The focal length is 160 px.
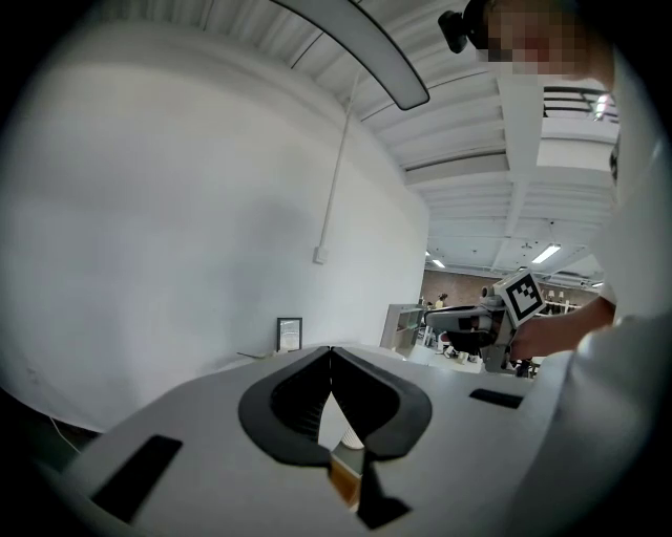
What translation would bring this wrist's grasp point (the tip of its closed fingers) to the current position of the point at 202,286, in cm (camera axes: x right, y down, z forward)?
(-57.6, 1.6, 44.6)

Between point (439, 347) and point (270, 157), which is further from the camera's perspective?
point (439, 347)

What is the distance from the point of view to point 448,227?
2762 millimetres

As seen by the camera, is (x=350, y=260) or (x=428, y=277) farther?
(x=428, y=277)

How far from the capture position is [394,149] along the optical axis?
134.1 cm

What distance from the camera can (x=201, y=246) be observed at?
541mm

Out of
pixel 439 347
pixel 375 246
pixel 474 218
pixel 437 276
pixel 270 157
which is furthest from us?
pixel 437 276

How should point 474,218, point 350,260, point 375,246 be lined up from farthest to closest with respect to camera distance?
point 474,218 > point 375,246 > point 350,260

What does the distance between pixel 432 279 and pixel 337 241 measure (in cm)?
535.4

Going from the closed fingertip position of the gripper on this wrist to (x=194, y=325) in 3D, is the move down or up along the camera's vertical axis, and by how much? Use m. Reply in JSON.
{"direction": "down", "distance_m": 0.189}

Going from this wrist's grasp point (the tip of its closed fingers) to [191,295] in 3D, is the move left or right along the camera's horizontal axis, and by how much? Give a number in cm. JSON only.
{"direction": "left", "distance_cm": 61.5}

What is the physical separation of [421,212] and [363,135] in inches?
54.46

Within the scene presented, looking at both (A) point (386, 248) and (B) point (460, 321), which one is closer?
(B) point (460, 321)

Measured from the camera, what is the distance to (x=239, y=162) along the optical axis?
0.586 metres

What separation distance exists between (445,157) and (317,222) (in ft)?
5.143

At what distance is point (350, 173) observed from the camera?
1041mm

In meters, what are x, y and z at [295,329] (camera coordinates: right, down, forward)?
(-0.229, 0.340, 0.858)

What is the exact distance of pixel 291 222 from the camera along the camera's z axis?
0.802 metres

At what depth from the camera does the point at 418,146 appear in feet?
3.972

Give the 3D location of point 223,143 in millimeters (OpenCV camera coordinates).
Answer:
(-515, -586, 515)

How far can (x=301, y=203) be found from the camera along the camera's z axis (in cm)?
82.9

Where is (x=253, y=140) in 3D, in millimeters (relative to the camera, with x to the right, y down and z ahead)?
(-406, -650, 600)

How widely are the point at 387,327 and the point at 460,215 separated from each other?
230.6 cm

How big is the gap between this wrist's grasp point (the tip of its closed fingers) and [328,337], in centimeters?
103.8

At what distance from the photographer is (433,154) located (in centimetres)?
125.4

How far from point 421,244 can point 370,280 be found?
4.248ft

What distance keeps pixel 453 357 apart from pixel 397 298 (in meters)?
3.247
